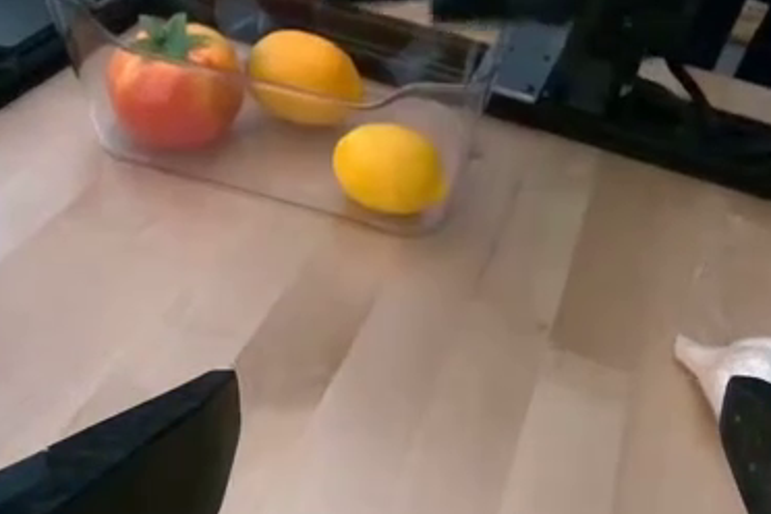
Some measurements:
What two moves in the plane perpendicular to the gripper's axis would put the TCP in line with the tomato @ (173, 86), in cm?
left: 14.4; up: 3.7
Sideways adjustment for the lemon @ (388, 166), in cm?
left: 2.1
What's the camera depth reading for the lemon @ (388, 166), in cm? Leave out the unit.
37.6
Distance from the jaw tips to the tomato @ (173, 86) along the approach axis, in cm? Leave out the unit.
30.2
